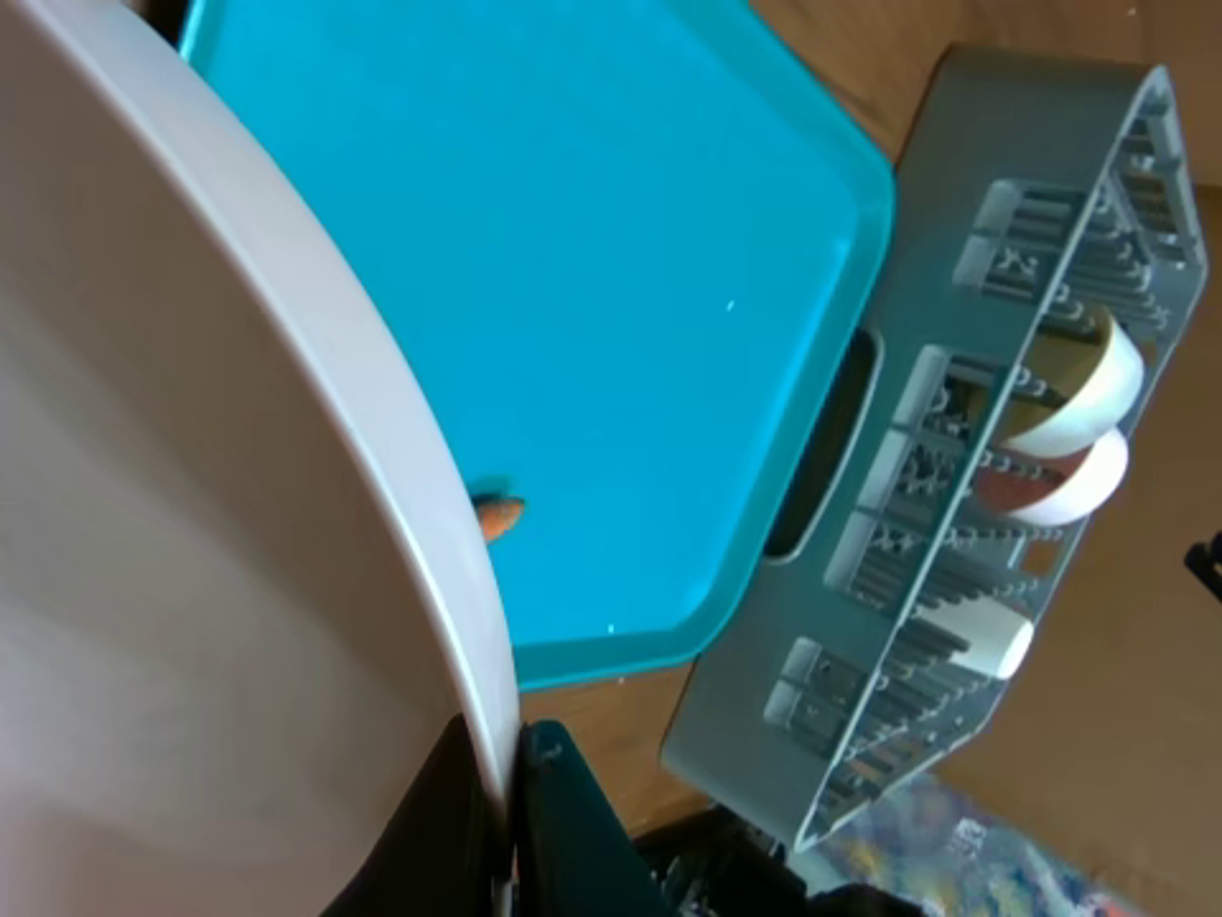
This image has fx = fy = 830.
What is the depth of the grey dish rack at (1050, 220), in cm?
46.7
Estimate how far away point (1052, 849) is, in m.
0.967
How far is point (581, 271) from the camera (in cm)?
32.8
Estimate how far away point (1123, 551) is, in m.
0.954
